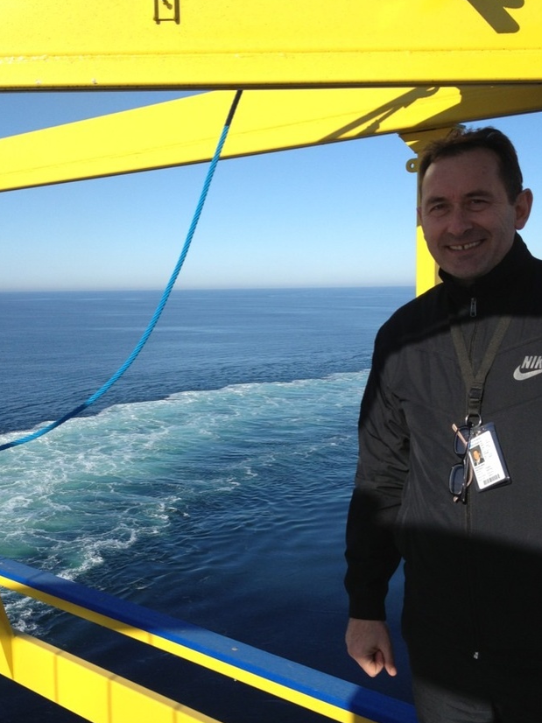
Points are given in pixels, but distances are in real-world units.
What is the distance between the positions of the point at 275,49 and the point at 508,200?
633mm

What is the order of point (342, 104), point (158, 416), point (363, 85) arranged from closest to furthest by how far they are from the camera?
1. point (363, 85)
2. point (342, 104)
3. point (158, 416)

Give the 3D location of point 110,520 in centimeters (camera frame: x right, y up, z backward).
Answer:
(-279, -277, -1051)

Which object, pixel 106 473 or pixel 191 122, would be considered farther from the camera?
pixel 106 473

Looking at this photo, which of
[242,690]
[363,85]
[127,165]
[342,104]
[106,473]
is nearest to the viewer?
[363,85]

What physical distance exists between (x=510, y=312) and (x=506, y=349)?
0.08 metres

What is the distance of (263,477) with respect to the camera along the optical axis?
1266cm

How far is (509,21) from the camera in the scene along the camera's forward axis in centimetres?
143

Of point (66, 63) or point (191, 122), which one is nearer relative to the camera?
point (66, 63)

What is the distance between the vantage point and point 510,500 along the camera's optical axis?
123 cm

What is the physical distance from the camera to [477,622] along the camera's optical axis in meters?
1.24

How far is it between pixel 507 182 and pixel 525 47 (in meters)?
0.34

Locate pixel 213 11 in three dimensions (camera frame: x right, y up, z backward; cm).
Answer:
(-13, 79, -141)

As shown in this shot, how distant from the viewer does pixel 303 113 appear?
2532 mm

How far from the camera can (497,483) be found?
4.02 feet

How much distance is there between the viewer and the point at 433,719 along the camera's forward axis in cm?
134

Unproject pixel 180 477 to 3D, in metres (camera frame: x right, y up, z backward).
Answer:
(-1.86, -2.40, -12.52)

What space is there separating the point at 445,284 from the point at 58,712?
264 inches

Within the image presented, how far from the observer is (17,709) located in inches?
246

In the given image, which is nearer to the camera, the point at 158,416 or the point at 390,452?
the point at 390,452

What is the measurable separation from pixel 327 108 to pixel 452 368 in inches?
59.9

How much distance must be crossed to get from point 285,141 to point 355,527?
176 cm

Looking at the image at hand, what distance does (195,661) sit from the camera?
2.00m
